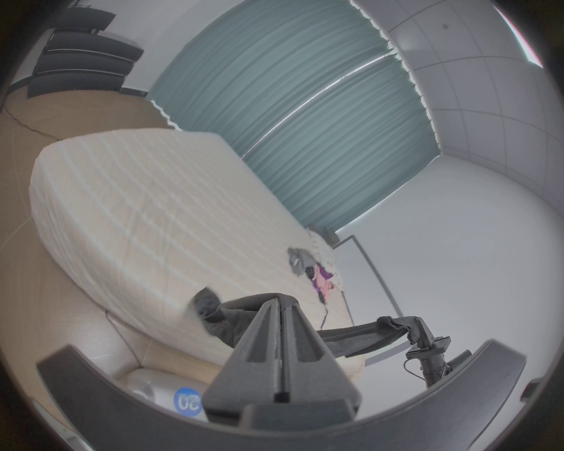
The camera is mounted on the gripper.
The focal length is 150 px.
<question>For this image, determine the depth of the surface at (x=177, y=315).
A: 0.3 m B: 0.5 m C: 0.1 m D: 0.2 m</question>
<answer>A: 0.3 m</answer>
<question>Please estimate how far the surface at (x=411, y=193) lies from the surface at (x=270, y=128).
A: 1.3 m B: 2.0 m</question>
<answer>B: 2.0 m</answer>
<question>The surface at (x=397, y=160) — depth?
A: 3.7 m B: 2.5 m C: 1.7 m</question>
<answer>C: 1.7 m</answer>
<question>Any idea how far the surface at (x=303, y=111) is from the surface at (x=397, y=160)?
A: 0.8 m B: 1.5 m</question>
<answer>B: 1.5 m</answer>
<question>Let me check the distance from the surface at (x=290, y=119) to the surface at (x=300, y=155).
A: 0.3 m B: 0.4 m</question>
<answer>B: 0.4 m</answer>
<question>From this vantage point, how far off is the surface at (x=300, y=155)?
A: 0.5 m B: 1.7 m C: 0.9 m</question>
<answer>B: 1.7 m</answer>
